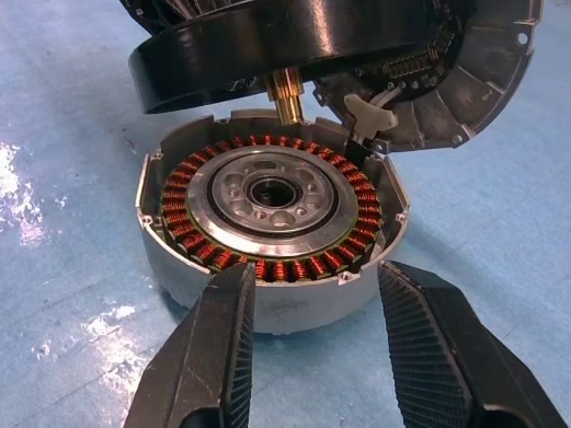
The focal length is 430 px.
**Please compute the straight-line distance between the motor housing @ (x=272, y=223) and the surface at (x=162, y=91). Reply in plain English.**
Close to 5.3 cm.

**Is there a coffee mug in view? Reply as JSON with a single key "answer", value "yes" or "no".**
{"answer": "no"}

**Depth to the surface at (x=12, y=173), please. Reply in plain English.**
It's roughly 19.2 cm from the lens.

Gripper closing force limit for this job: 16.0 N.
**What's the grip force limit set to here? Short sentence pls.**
The grip force limit is 16.0 N.

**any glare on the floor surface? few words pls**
Yes, bright glare on the left side.

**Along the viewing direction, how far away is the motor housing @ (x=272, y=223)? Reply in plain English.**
I'd say 14.3 cm.

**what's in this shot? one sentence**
An opened motor with a ring of copper windings in a grey metal housing sits on a blue surface, with a black round part above it and two ribbed black gripper fingers in the foreground.

